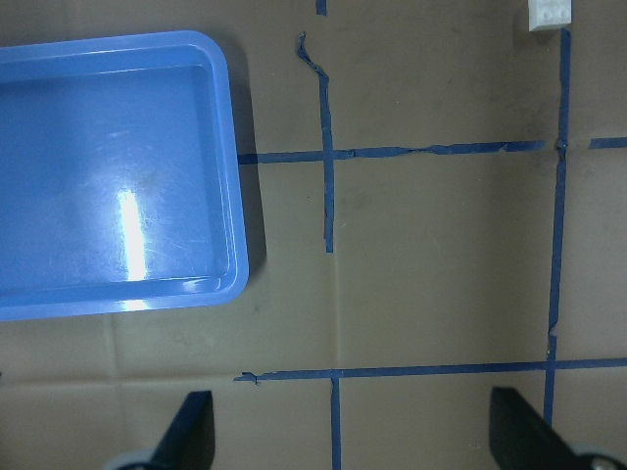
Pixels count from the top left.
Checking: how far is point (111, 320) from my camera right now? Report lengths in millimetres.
about 498 millimetres

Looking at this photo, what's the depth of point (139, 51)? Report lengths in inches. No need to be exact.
about 17 inches

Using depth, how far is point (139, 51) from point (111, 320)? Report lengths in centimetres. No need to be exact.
about 28 centimetres

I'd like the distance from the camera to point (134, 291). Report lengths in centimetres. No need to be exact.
about 48 centimetres

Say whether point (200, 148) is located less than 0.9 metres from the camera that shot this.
yes

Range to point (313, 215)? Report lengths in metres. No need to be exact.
about 0.47 metres

